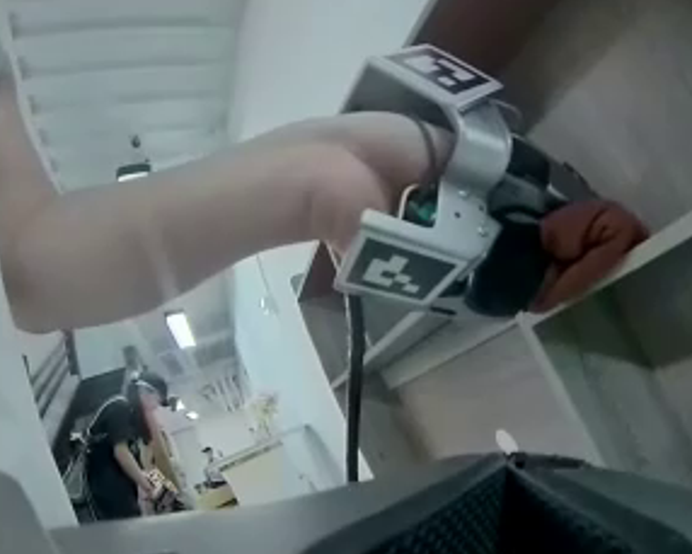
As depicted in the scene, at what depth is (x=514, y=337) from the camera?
454 millimetres

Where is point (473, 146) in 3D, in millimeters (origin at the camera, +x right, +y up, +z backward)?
(59, 66, -169)

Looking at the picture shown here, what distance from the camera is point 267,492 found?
5.001 feet

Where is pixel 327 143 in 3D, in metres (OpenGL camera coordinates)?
(-0.011, 0.063, -0.179)

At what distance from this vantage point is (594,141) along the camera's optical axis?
0.958 feet

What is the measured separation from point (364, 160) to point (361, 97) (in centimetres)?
5.7

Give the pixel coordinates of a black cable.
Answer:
[354,388]

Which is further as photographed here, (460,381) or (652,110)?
(460,381)

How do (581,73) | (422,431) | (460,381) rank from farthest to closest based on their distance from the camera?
(422,431) > (460,381) > (581,73)

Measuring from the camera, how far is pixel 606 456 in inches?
8.67

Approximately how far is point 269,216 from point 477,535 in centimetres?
15.3

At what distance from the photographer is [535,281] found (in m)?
0.202

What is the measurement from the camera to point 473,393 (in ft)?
1.891

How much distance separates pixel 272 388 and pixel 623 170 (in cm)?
261.0

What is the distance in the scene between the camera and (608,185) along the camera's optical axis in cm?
28.7

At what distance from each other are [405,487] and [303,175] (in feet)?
0.446

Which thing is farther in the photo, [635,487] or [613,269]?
[613,269]

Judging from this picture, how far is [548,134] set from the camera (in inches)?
13.46
